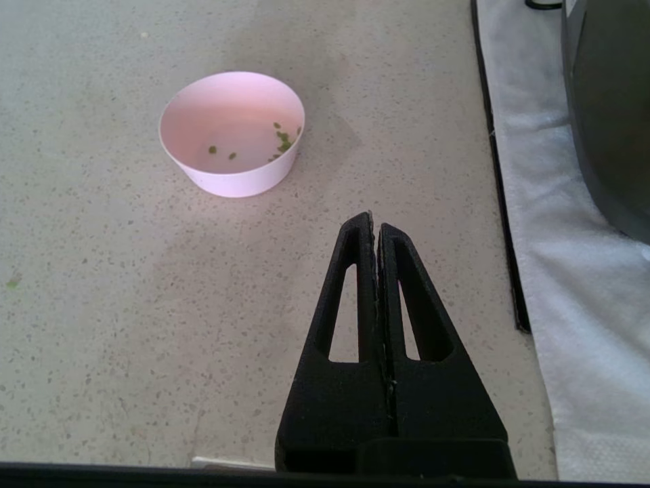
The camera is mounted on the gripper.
Point to the white towel.

column 604, row 306

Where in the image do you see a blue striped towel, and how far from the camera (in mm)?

blue striped towel not found

